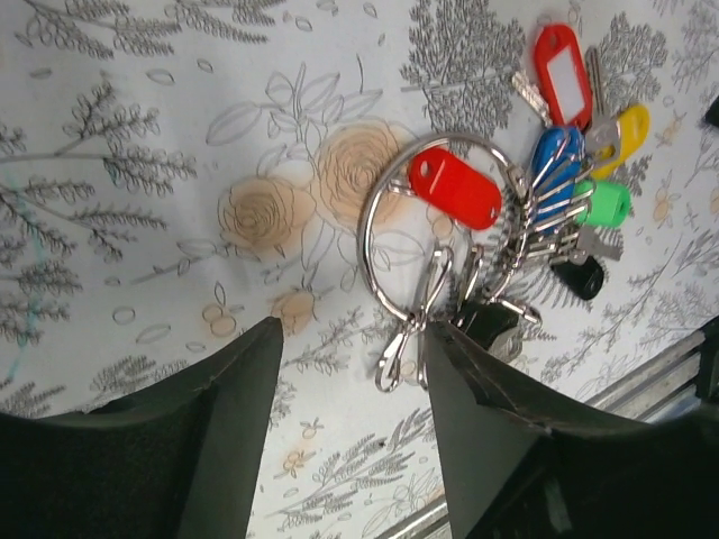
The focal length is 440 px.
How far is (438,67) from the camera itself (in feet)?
0.54

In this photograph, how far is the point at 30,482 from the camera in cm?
4.3

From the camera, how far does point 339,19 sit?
14.4 centimetres

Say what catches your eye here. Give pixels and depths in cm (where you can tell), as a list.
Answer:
- large silver keyring [361, 230]
- solid red tag [454, 189]: 17.7 cm

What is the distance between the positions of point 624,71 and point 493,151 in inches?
3.40

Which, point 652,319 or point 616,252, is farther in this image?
point 652,319

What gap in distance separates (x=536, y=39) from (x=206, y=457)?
0.19 metres

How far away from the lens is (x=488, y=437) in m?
0.08

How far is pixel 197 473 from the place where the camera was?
75 mm

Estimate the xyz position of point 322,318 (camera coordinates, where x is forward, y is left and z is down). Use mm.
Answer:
(174, 16, 17)

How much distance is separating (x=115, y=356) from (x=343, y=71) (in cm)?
12.3

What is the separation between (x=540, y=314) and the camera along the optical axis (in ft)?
0.76

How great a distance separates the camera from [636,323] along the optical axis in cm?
27.6

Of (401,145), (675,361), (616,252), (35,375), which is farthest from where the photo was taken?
(675,361)

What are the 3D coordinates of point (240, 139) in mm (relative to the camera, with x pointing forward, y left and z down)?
(141, 39, -44)

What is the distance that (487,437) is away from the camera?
83 millimetres

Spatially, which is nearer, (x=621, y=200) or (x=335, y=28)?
(x=335, y=28)

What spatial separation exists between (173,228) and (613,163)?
8.05 inches
